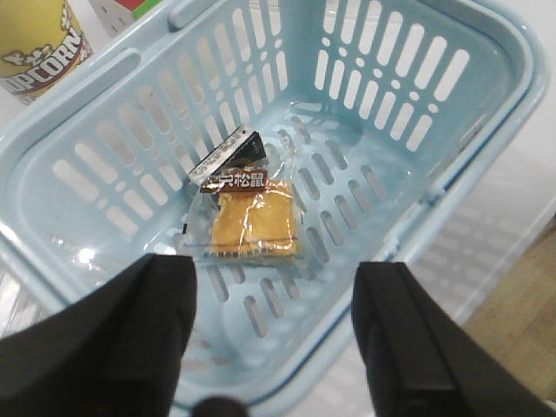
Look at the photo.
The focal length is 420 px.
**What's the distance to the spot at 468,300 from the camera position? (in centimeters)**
38.4 centimeters

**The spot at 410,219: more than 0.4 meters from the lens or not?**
no

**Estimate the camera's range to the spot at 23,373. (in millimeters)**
65 millimeters

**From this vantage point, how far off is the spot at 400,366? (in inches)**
3.0 inches

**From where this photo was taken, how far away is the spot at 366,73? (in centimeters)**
38.2 centimeters

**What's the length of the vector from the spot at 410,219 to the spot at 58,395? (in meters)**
0.190 meters

